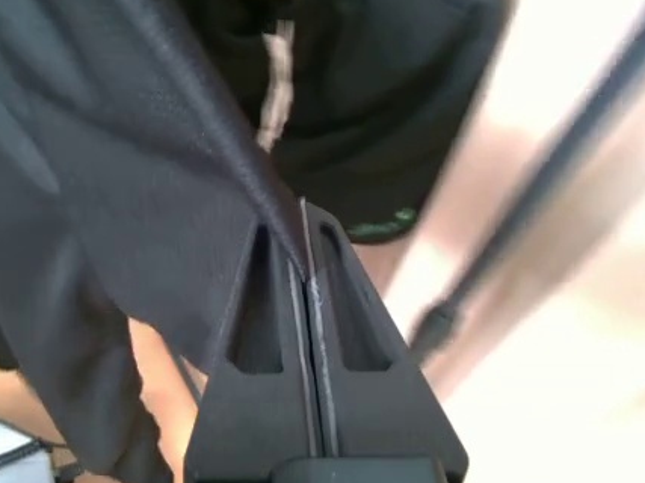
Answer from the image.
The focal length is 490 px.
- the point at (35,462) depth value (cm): 74.2
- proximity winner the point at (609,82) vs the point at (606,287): point at (609,82)
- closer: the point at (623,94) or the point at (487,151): point at (623,94)
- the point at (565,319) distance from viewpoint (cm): 58.4
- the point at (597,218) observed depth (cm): 50.9
